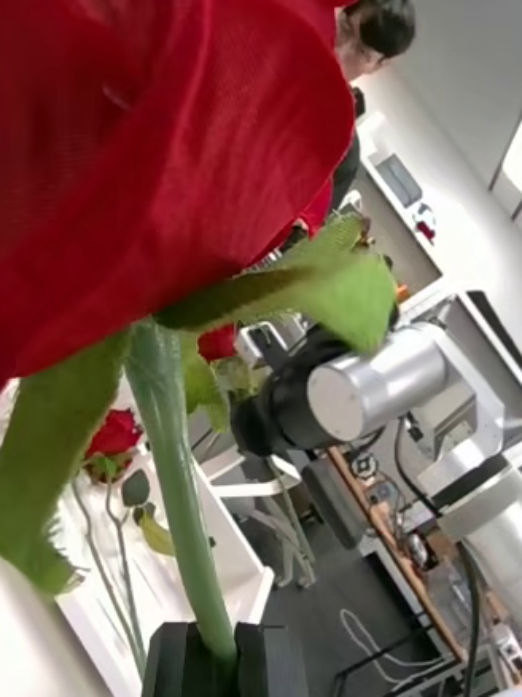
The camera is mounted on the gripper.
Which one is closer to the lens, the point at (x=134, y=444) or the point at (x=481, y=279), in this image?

That's the point at (x=134, y=444).

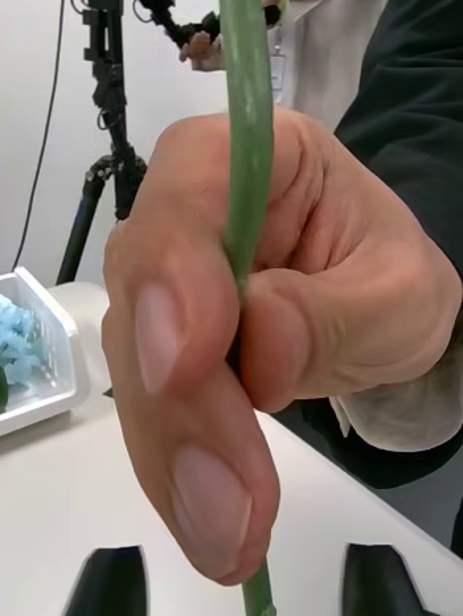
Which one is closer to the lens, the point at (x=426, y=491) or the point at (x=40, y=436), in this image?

That's the point at (x=40, y=436).

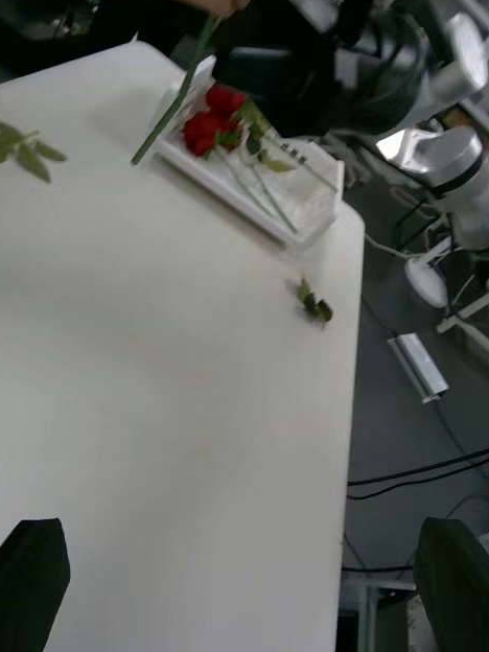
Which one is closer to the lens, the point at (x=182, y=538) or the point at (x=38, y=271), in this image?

That's the point at (x=182, y=538).

